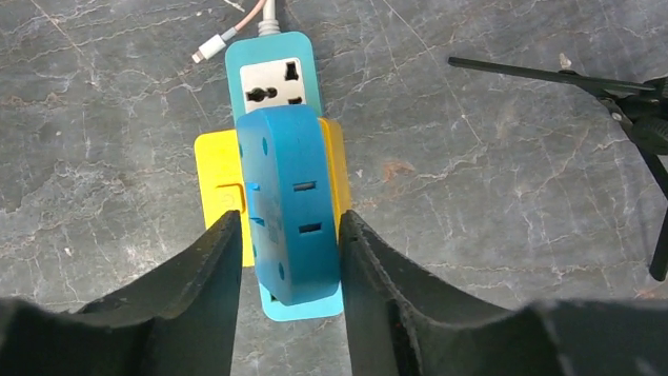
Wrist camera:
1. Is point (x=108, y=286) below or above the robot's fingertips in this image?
below
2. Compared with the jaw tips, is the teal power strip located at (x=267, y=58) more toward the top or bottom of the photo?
top
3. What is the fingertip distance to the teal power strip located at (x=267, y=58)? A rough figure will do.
around 0.12 m
